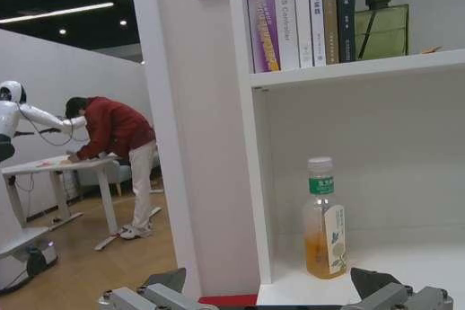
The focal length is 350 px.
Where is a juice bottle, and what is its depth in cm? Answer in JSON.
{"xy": [324, 215], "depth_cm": 57.1}
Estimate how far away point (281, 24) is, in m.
0.552
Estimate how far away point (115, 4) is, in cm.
586.1
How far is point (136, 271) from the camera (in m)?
2.508
